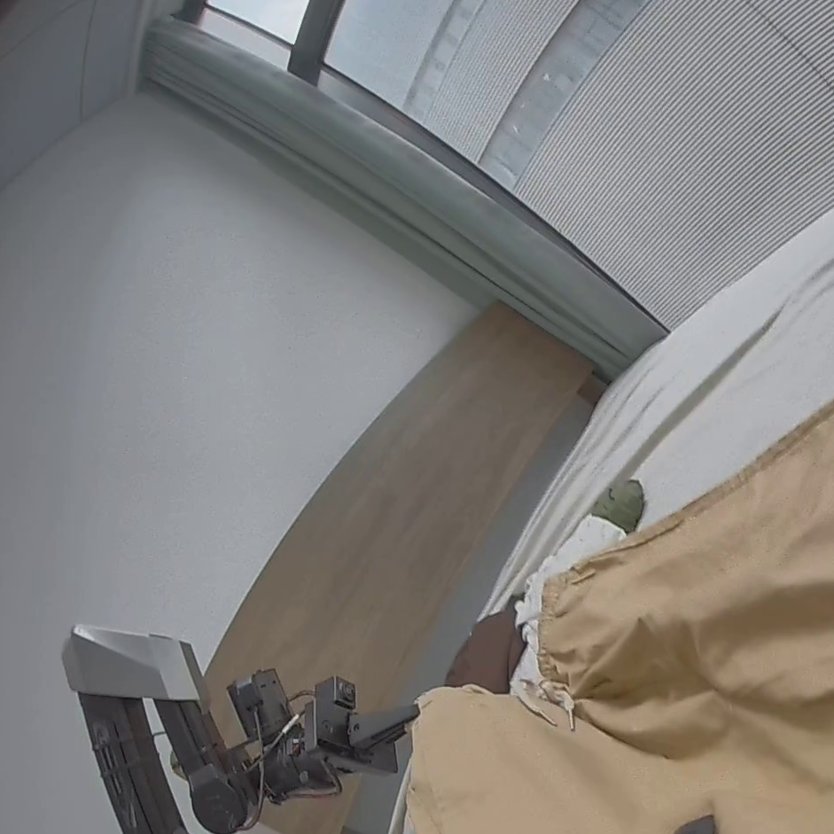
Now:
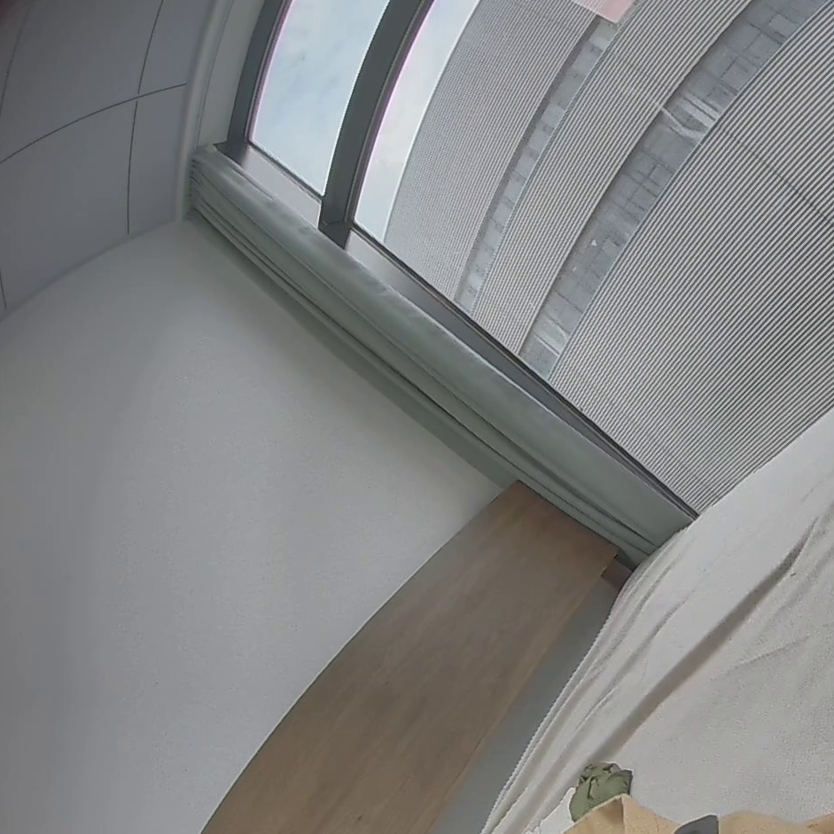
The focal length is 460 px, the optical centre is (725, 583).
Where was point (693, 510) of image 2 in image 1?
[666, 328]
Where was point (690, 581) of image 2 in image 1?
[676, 368]
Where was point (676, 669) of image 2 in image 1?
[675, 413]
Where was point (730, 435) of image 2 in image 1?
[708, 254]
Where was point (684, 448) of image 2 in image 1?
[662, 265]
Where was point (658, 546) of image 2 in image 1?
[635, 359]
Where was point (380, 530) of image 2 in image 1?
[367, 350]
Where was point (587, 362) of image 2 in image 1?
[569, 184]
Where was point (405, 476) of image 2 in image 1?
[386, 300]
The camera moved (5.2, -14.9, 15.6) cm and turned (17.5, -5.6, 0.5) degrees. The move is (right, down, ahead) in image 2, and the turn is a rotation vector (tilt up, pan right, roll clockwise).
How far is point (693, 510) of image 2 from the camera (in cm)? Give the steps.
Match in image 1: (666, 328)
Lens distortion: too large to triangulate
Estimated depth ≈ 133.7 cm
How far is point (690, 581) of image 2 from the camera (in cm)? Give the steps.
Match in image 1: (676, 368)
Lens distortion: too large to triangulate
Estimated depth ≈ 83.3 cm
